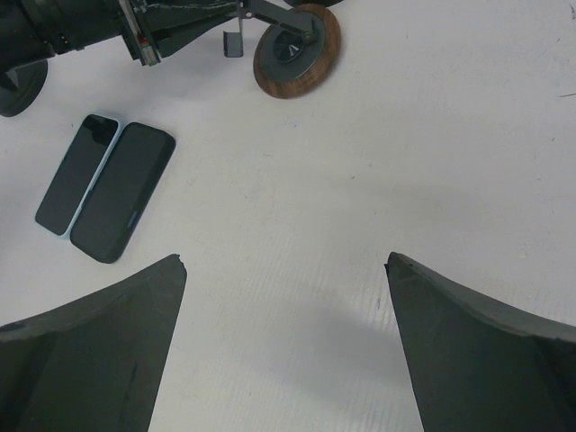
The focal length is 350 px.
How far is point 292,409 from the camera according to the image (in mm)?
253

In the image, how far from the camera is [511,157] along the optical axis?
0.801ft

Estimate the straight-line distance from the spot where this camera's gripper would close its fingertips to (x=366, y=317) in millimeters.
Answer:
127

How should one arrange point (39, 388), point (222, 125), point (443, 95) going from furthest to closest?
point (222, 125)
point (443, 95)
point (39, 388)

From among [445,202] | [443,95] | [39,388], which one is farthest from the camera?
[443,95]

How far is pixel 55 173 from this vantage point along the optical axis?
43.7 centimetres

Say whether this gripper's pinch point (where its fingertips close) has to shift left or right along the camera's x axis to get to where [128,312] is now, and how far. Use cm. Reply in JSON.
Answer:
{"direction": "left", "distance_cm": 4.4}

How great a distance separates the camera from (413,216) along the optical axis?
25.9 centimetres

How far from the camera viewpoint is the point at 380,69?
0.992 ft

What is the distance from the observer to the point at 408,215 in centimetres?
26.0

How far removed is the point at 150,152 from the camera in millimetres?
368

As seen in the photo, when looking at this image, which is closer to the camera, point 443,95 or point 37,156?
point 443,95

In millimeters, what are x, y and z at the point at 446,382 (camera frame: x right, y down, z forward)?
(43, 44, 94)

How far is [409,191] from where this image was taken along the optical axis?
0.26 meters

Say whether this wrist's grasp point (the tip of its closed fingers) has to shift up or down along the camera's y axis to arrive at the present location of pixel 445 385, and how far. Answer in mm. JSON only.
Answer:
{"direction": "down", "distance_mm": 27}

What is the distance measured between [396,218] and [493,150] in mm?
83

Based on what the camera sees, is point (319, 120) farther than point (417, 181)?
Yes

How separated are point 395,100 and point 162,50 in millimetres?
204

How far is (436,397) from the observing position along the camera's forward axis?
3.98 inches

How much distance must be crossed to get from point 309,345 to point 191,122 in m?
0.25

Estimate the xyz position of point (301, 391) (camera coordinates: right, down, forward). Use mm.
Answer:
(9, 124, 254)

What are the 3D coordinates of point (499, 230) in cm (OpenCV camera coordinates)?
(14.2, 0.7, 23.5)

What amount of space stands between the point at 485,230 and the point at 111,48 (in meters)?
0.50

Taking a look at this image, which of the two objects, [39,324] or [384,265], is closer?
[39,324]

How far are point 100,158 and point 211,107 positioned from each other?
0.14 metres

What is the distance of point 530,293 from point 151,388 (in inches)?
8.77

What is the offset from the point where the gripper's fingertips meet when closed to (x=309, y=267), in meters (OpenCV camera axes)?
(0.017, 0.019, 0.128)
